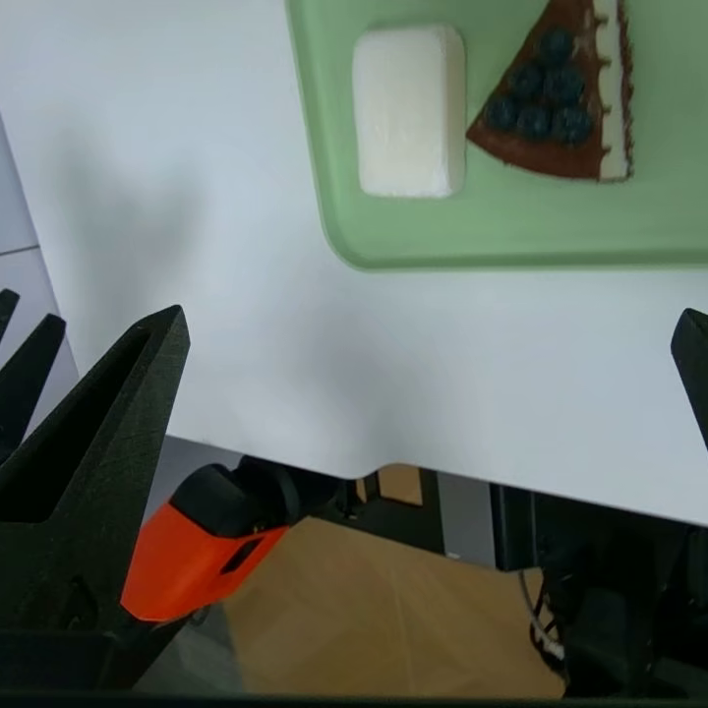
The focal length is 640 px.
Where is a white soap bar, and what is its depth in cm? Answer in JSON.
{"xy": [409, 57], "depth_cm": 32.4}
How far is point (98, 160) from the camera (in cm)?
56.9
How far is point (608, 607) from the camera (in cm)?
41.3
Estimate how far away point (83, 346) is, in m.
0.700
